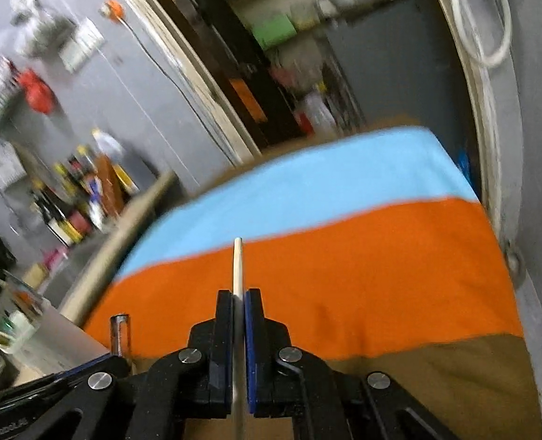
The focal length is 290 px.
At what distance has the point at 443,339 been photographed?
158mm

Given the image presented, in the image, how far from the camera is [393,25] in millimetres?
786

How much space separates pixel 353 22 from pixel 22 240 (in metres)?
1.409

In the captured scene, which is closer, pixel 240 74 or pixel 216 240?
pixel 216 240

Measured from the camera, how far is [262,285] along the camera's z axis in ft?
0.916

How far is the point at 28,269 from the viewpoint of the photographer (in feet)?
2.453

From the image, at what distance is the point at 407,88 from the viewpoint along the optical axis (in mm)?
922

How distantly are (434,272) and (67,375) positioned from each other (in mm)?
266

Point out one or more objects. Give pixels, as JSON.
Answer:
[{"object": "wooden chopstick", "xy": [237, 265]}]

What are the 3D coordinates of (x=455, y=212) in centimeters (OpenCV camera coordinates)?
(17.8, -0.8, 23.6)

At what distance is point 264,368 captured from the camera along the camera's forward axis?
7.3 centimetres

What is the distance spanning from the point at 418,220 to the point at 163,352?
0.286 m

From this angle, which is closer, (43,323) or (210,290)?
(43,323)

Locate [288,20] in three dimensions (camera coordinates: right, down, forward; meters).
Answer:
(0.148, -1.200, 1.442)

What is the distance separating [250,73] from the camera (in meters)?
1.318

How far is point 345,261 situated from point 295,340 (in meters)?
0.084

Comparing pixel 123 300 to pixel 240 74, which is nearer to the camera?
pixel 123 300

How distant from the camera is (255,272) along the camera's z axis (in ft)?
0.984
